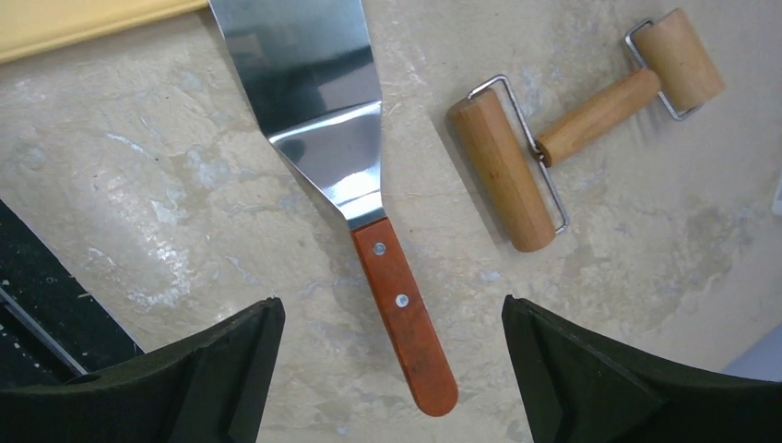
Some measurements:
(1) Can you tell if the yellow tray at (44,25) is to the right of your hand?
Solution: No.
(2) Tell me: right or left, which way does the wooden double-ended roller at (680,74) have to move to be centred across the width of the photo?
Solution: Left.
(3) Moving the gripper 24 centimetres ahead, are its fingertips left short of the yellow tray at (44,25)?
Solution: No.
